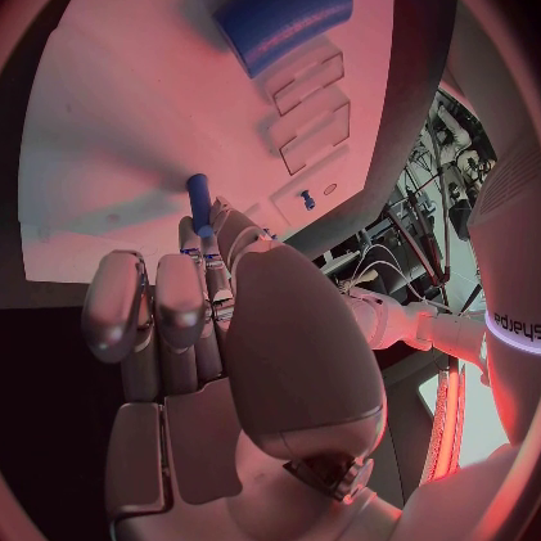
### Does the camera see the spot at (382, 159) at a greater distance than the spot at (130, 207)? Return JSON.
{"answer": true}

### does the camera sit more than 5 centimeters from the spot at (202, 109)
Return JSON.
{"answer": true}

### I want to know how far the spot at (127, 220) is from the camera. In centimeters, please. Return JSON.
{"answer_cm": 12.1}

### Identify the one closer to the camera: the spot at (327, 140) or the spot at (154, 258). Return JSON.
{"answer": "spot at (327, 140)"}

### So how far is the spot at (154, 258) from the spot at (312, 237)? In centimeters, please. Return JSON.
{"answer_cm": 37.9}

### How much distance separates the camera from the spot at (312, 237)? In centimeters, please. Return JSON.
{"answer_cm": 45.6}

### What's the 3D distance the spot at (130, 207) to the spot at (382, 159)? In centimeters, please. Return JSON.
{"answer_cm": 37.0}

